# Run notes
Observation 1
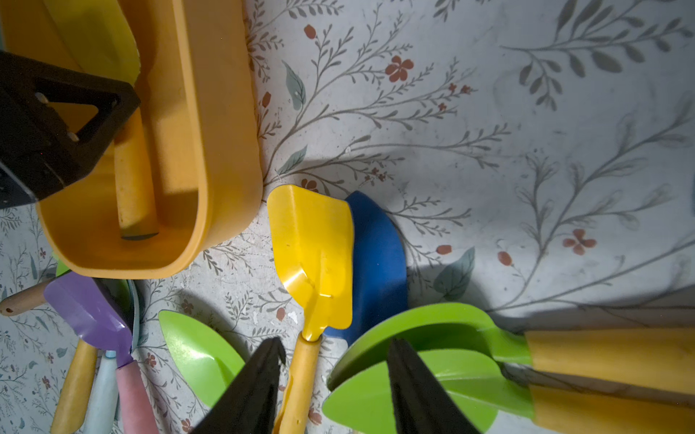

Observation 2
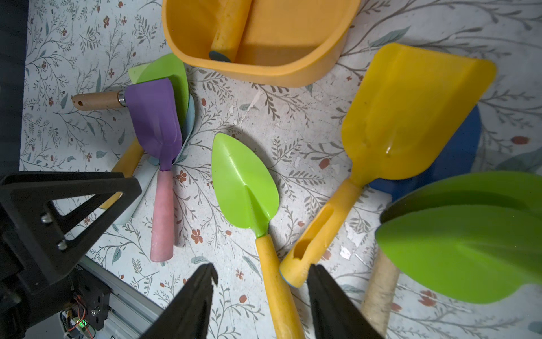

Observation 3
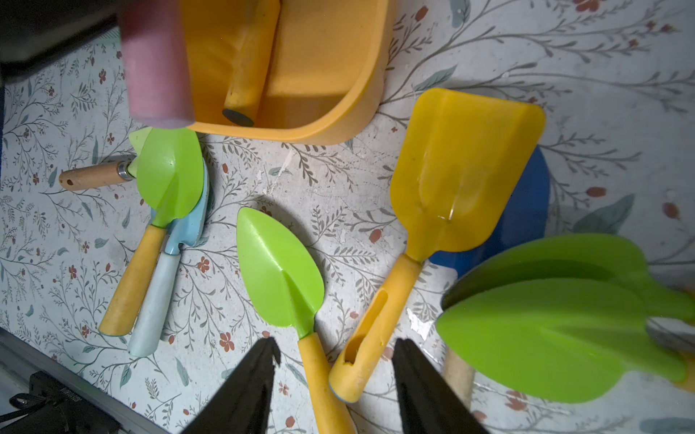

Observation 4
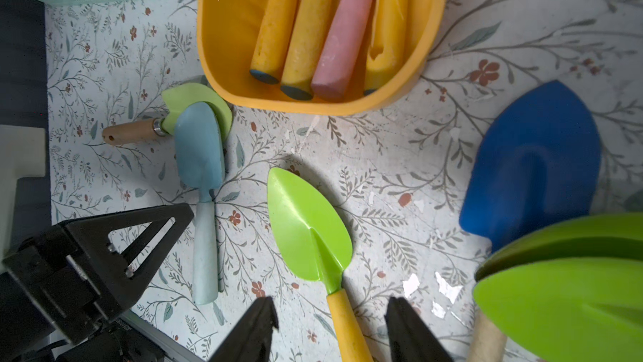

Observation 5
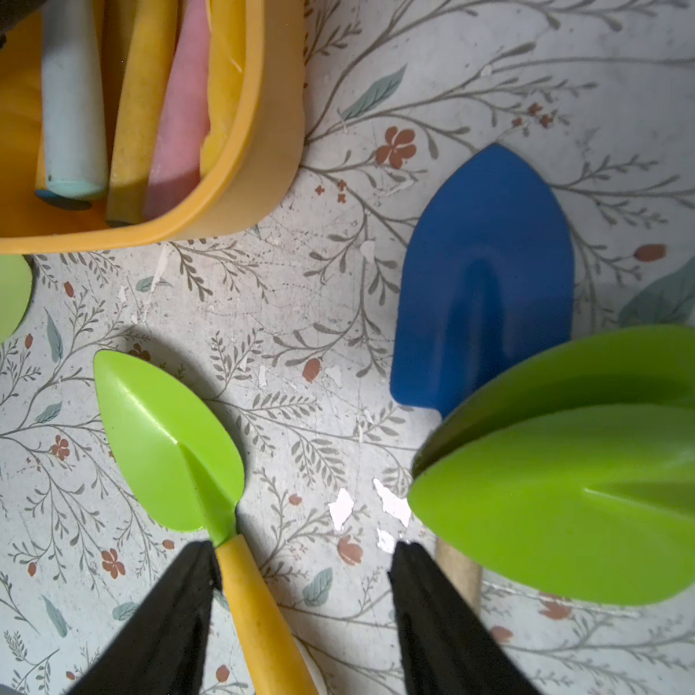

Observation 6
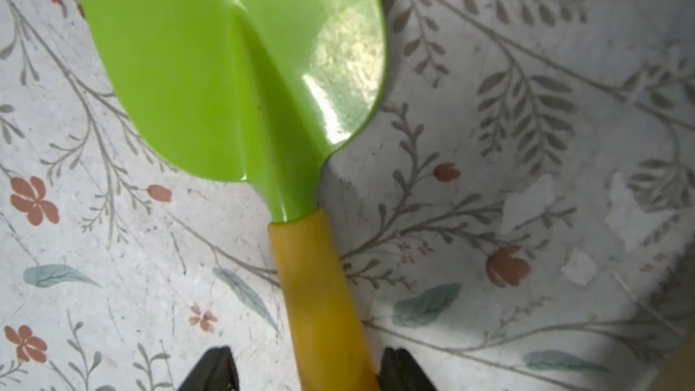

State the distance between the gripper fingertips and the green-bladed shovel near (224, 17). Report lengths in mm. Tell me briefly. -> Something like 89 millimetres.
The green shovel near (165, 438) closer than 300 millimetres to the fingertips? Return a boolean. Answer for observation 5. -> True
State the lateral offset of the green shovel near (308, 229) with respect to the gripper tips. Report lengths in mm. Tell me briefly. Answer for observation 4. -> Around 23 millimetres to the left.
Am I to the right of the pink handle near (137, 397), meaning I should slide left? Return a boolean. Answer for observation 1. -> True
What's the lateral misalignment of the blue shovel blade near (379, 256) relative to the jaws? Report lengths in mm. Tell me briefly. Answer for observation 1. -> Maybe 27 millimetres to the right.
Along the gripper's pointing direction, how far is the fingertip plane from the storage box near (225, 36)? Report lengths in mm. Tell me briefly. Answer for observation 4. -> Looks like 154 millimetres.
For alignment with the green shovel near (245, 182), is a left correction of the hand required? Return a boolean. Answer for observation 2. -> True
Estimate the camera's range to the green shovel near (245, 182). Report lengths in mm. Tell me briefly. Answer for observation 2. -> I'd estimate 212 millimetres.
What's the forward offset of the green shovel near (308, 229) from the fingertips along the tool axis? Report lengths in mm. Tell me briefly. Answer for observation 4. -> 112 millimetres along the approach axis.
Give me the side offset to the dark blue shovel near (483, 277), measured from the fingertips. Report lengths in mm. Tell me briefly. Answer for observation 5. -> 67 millimetres to the right, more or less.
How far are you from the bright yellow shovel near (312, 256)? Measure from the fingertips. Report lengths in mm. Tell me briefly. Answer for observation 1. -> Looks like 82 millimetres.
